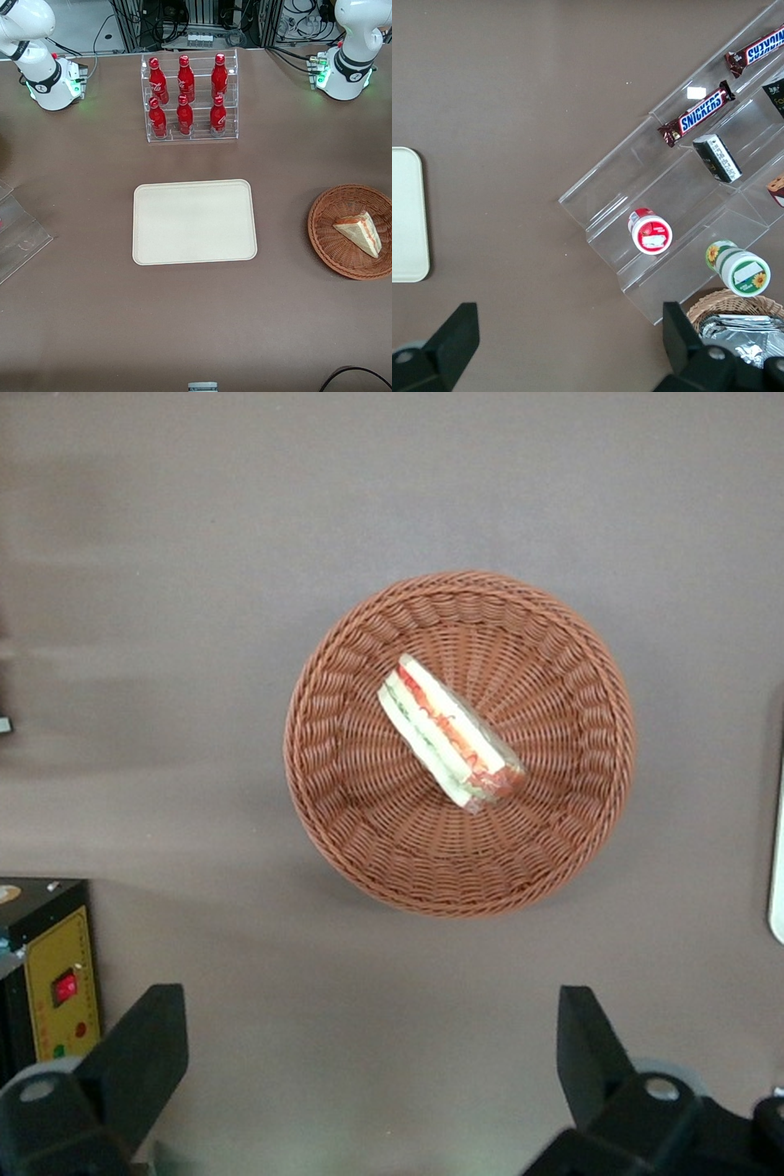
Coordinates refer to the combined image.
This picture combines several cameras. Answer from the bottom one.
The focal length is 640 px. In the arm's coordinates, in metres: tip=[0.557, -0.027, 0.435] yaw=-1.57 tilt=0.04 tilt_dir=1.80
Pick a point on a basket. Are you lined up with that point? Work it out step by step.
Basket: pixel (340, 802)
Where the gripper would land: (427, 769)
Error right in the picture ~ -0.080 m
Error up in the picture ~ -0.030 m
Picture right, in the arm's axes = (cos(yaw), sin(yaw)) = (cos(-1.57), sin(-1.57)) = (0.001, -1.000)
Picture up, in the arm's axes = (-sin(yaw), cos(yaw)) = (1.000, 0.001)
Move = error right * picture right + error up * picture up = -0.080 * (0.001, -1.000) + (-0.030) * (1.000, 0.001) = (-0.030, 0.080) m
Goal = tip + move = (0.557, -0.027) + (-0.030, 0.080) = (0.527, 0.053) m
Length of the move = sqrt((-0.030)**2 + 0.080**2) = 0.085 m
Lined up (within 0.02 m)? 0.085 >= 0.02, so no
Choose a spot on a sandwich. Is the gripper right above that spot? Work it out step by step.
Sandwich: pixel (451, 733)
Where the gripper would land: (427, 769)
Error right in the picture ~ 0.021 m
Error up in the picture ~ 0.039 m
Picture right, in the arm's axes = (cos(yaw), sin(yaw)) = (cos(-1.57), sin(-1.57)) = (0.001, -1.000)
Picture up, in the arm's axes = (-sin(yaw), cos(yaw)) = (1.000, 0.001)
Move = error right * picture right + error up * picture up = 0.021 * (0.001, -1.000) + 0.039 * (1.000, 0.001) = (0.039, -0.021) m
Goal = tip + move = (0.557, -0.027) + (0.039, -0.021) = (0.596, -0.048) m
Length of the move = sqrt(0.039**2 + (-0.021)**2) = 0.044 m
Lined up (within 0.02 m)? 0.044 >= 0.02, so no
